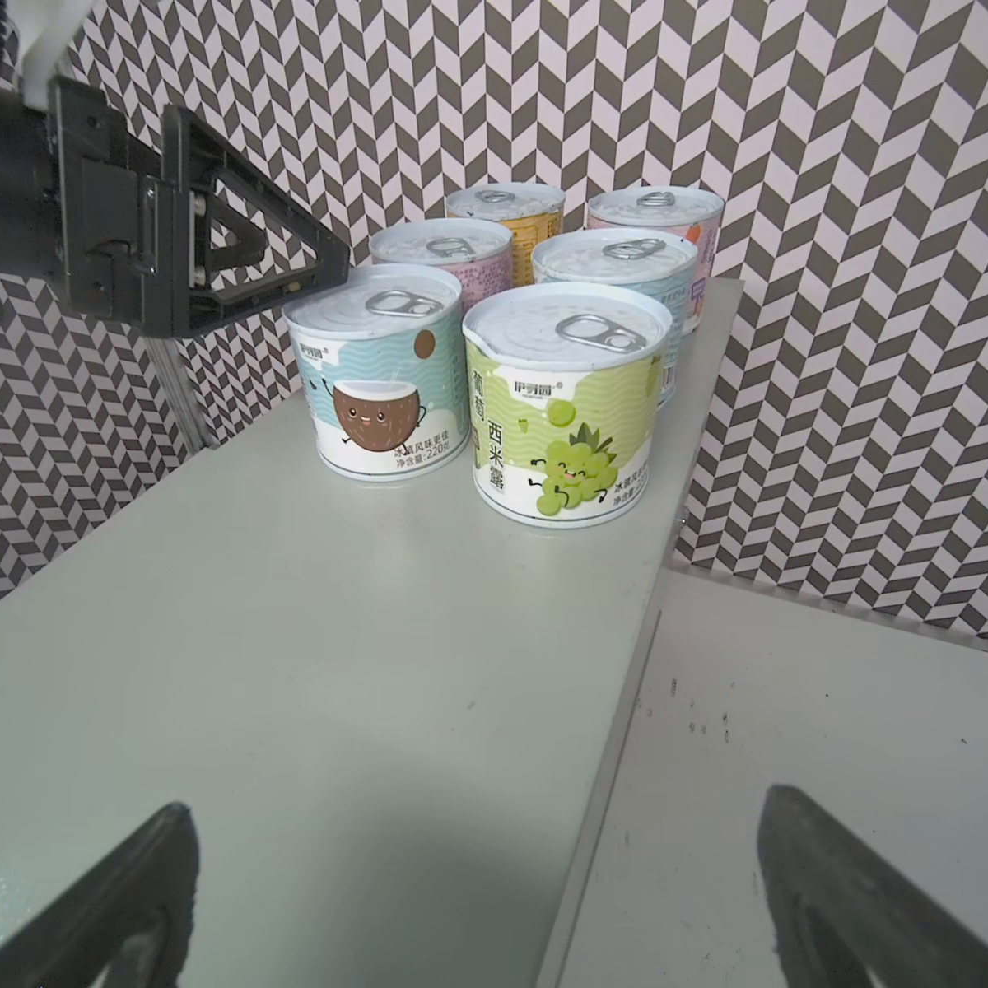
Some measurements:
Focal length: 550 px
(1) Tell the distance of the fingers tips to the light blue coconut can at x=636, y=258. No need to be exact.
Solution: 9 inches
(2) Break down the path from the hand to the silver pull-tab lid at x=587, y=327 into its three gripper-frame parts. No need to be exact.
Solution: Right: 2 inches, up: 2 inches and forward: 5 inches
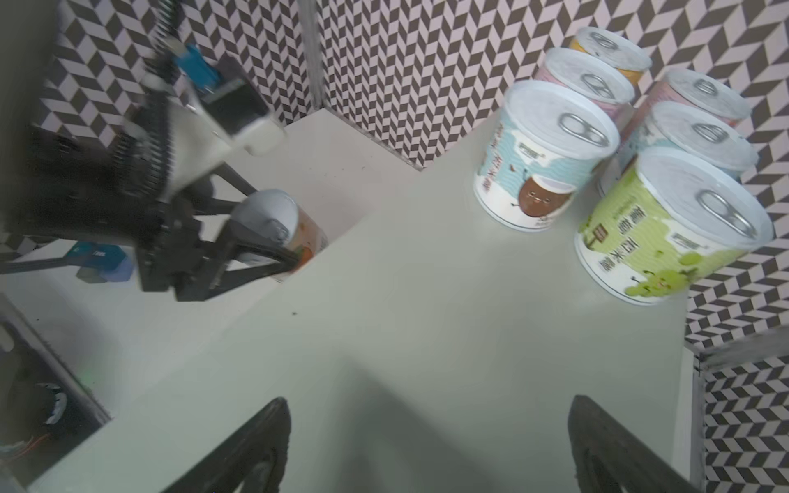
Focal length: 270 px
(3) Tell the distance of the fingers tips to the green grape can at x=678, y=220. No need to be exact.
Solution: 6 inches
(4) Break down the path from the hand to the light blue coconut can at x=554, y=136 into its three gripper-frame parts. No need to be exact.
Solution: Right: 3 inches, up: 3 inches and forward: 4 inches
